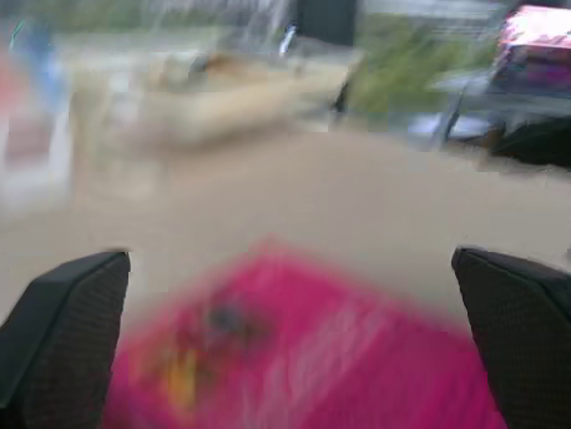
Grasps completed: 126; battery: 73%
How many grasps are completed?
126 grasps have been completed.
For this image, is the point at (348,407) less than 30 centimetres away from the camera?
yep
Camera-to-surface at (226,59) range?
61.6 centimetres
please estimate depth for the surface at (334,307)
27.6 centimetres
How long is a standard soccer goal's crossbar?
About 7.3 metres
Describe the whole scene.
Two dark gripper fingers reach in from the left and right edges over a bright pink item with some yellow and dark patches on it. Around it is a plain beige surface. Blurred clutter, some greenery and a lit screen-like object with pink on it appear toward the top.
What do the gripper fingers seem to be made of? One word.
Rubber
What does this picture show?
A blurry view between two dark gripper fingers of a bright pink item on a beige surface, with clutter in the background.
